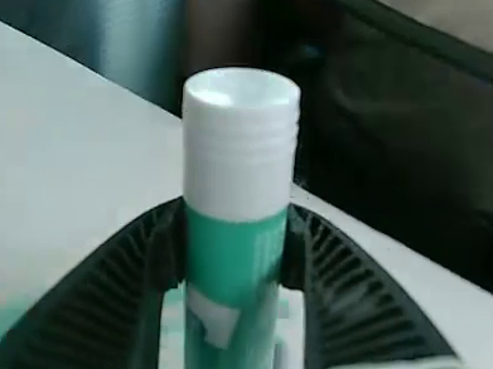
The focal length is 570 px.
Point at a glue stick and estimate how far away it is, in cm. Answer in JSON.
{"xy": [241, 111], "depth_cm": 11.4}
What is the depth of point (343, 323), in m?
0.09
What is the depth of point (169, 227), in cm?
12.1
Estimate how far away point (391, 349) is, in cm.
8.8
